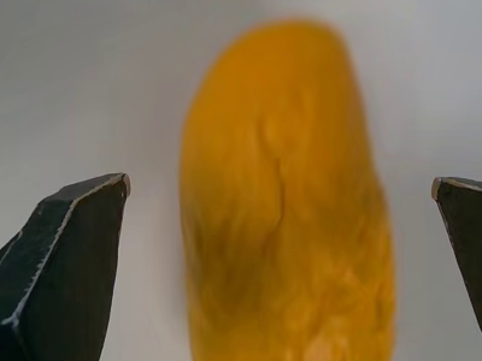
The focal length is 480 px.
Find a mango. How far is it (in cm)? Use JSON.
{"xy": [282, 235], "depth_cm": 10.3}
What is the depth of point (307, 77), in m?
0.110
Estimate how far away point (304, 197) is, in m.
0.104
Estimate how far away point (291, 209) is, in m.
0.104
